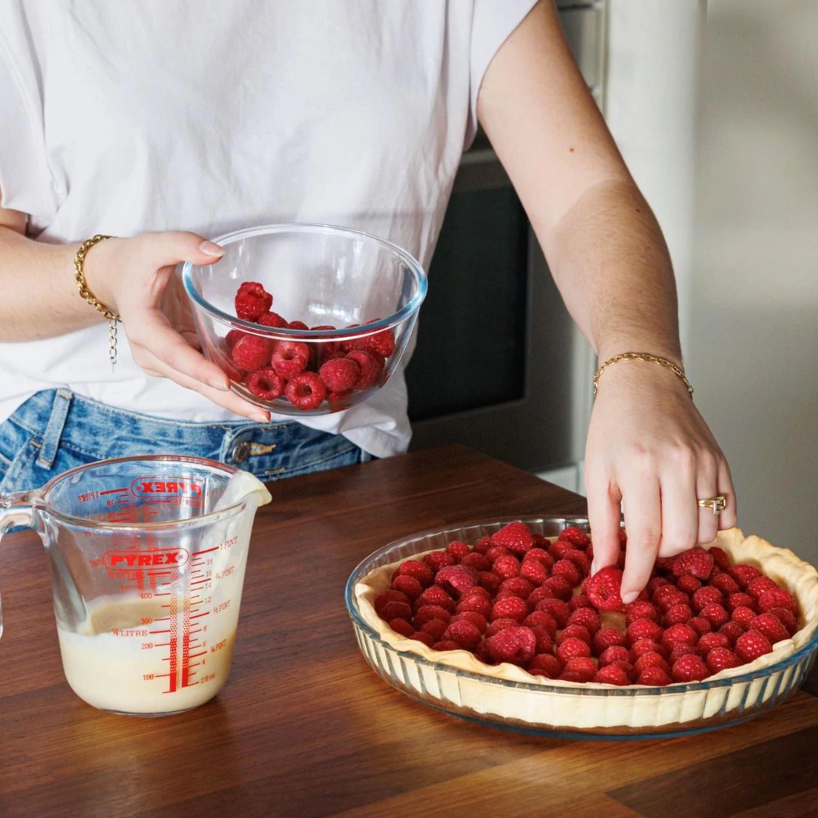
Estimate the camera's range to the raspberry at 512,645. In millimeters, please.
935 mm
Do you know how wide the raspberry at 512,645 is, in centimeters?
1.9 cm
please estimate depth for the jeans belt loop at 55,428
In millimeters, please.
1260 mm
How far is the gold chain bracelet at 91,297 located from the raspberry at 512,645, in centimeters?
37.0 cm
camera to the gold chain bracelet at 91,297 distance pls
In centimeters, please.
112.8 cm
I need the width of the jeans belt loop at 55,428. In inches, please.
0.4 in
